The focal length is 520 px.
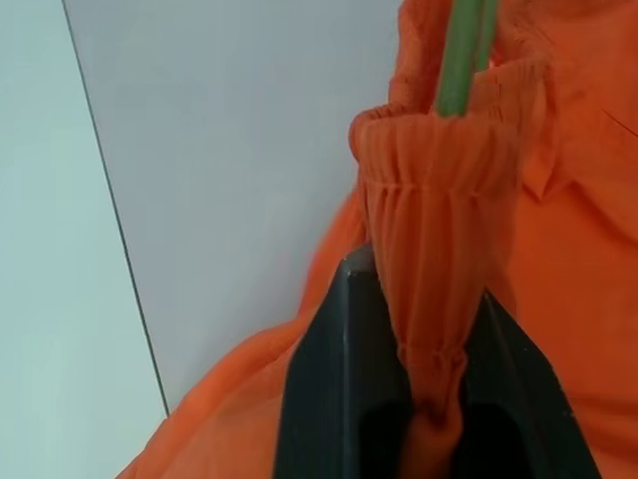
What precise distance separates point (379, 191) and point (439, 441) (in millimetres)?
30

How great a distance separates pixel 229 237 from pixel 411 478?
0.279 meters

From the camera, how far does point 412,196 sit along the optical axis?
5.9 centimetres

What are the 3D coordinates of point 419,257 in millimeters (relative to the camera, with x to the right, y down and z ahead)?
(12, 2, 60)

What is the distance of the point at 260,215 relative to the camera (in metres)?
0.325

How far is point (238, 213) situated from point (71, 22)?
0.242 m

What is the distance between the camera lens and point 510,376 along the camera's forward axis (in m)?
0.059

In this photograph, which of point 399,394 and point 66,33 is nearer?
point 399,394

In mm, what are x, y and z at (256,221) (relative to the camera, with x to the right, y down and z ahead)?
(-38, -11, 324)

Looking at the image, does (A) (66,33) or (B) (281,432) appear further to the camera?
(A) (66,33)

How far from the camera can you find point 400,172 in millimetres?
60

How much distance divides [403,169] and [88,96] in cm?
40.4

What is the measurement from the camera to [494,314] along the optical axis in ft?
0.214

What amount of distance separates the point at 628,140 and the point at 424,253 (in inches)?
8.08

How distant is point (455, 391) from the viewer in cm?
6.0

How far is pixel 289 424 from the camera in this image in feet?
0.187

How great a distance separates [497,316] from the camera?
65 millimetres

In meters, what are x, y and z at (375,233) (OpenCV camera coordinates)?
(0.007, -0.001, 0.064)

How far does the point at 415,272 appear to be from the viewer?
0.060 metres
